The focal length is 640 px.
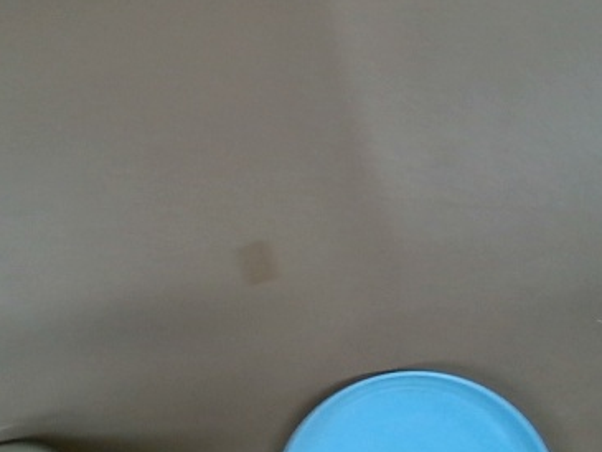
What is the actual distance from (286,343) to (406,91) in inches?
7.95

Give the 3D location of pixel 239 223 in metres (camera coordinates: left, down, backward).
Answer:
(0.045, -0.002, -0.470)

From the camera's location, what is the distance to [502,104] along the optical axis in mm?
462

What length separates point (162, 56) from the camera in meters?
0.470

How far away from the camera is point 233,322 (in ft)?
1.547

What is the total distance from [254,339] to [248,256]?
6.1 cm

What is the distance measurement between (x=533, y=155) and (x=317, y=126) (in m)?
0.154

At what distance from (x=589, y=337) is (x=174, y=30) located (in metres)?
0.373

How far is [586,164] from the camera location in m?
0.460

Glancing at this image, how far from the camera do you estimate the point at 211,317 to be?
47.2cm

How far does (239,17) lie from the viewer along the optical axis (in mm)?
468

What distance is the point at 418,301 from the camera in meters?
0.466

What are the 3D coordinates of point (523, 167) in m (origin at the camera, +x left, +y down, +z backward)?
(-0.157, -0.041, -0.462)

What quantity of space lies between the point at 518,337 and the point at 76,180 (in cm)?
34.5

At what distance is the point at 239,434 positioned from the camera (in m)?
0.473

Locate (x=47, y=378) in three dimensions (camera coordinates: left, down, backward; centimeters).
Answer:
(19.6, 11.8, -47.8)

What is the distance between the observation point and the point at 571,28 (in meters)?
0.459

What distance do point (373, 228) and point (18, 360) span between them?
289 millimetres
